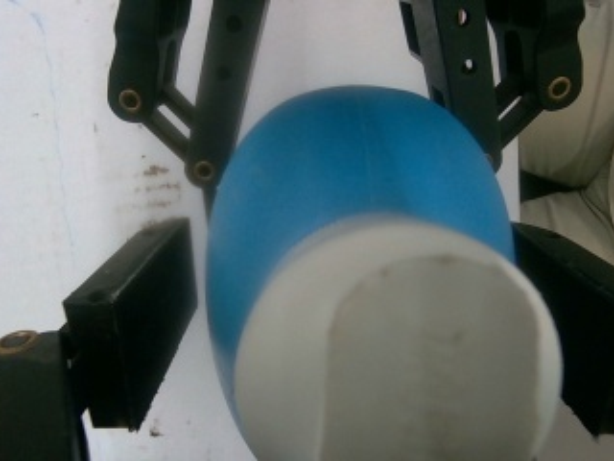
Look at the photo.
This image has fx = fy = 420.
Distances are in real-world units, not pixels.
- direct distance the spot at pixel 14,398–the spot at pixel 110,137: 0.234 m.
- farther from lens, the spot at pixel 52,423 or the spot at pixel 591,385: The spot at pixel 591,385.
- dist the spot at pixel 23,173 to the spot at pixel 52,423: 0.262 m.
